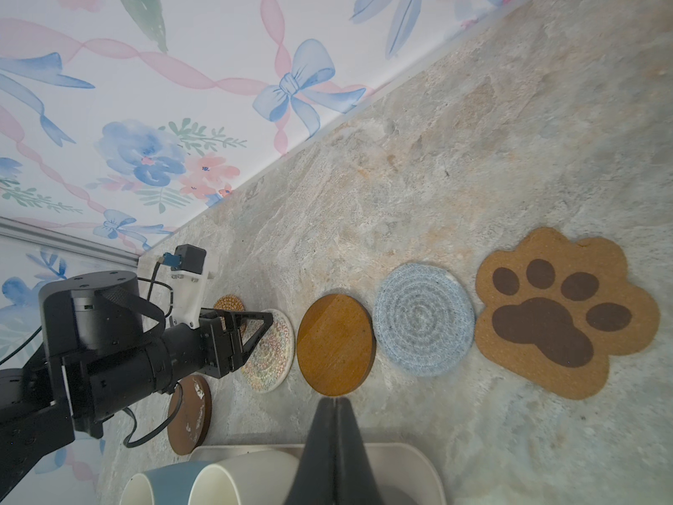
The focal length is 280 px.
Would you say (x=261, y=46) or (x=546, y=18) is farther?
(x=261, y=46)

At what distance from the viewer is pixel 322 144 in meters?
0.460

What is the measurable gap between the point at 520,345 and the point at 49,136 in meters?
0.712

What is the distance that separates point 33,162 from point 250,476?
625 mm

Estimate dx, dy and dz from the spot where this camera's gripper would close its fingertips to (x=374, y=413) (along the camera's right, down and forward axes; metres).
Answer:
(0.042, 0.107, 0.201)

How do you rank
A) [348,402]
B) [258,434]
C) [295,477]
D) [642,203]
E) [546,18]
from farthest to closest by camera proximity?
[258,434]
[546,18]
[642,203]
[348,402]
[295,477]

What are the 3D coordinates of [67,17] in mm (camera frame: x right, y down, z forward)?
(-316, -260, 328)

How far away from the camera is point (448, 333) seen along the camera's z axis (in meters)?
0.270

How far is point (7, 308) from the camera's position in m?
0.597

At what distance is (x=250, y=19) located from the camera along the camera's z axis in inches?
13.79

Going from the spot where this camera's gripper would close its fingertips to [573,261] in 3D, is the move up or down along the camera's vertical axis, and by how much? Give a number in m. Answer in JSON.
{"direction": "up", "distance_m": 0.044}

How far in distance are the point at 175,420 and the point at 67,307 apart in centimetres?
32.4

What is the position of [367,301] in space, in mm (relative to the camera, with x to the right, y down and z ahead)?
(36, 54, 336)

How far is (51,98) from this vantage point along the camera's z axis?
405 mm

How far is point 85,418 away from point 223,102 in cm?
41.0

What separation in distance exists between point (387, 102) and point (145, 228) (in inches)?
25.46

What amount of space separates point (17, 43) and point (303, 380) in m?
0.530

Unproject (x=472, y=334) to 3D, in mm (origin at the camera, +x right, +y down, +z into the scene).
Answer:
(123, 70, 259)

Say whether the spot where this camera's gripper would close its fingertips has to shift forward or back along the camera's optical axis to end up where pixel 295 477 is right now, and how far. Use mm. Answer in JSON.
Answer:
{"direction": "back", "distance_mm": 31}

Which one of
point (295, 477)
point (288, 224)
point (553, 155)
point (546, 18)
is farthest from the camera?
point (288, 224)

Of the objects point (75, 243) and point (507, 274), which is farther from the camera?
point (75, 243)

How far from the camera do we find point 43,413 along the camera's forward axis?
0.707ft

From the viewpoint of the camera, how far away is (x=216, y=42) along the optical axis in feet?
1.208

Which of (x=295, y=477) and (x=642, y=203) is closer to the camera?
(x=295, y=477)

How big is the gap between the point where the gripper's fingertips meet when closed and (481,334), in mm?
208

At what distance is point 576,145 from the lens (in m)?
0.259

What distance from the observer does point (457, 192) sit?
0.310m
